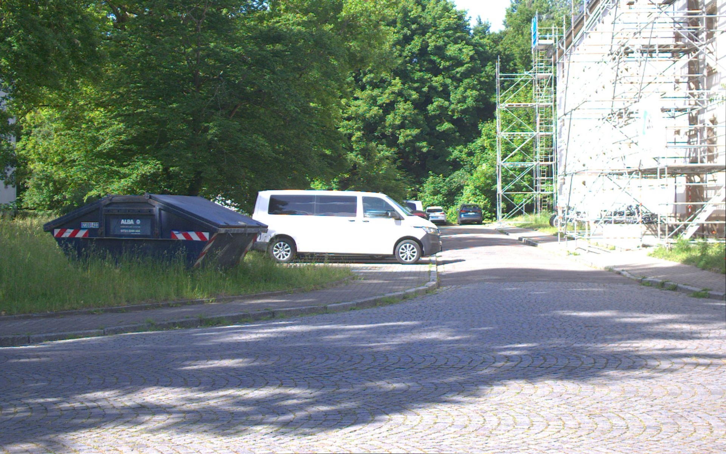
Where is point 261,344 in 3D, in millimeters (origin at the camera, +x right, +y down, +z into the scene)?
(-1084, 1322, 14131)

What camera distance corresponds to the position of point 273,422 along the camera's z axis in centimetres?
902

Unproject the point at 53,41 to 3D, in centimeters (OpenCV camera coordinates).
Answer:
(-854, -501, 3607)

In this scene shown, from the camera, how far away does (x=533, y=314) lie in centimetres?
1772

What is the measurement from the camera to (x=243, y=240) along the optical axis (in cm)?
2213

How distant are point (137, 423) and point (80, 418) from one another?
1.54 ft

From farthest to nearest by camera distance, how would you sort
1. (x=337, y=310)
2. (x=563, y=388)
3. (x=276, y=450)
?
(x=337, y=310) → (x=563, y=388) → (x=276, y=450)

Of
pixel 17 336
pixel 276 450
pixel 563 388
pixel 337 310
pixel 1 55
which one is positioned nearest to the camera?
pixel 276 450

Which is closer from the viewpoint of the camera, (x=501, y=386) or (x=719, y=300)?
(x=501, y=386)

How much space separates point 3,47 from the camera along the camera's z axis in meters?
36.0

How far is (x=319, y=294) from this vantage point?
22182 mm

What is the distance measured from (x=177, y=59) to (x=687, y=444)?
42182mm

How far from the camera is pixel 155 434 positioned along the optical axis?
8584 millimetres

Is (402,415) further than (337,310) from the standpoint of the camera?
No

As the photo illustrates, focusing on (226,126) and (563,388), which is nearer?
(563,388)

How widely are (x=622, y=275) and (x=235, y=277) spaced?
1040 centimetres

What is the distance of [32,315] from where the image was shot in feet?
59.2

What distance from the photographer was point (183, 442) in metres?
8.31

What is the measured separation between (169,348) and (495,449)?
649cm

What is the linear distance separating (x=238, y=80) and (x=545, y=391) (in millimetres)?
41491

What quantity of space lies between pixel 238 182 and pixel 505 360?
41.1 meters

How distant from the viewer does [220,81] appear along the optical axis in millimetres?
52398

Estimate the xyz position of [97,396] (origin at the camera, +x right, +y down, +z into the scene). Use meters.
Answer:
(-2.07, 1.36, 10.21)
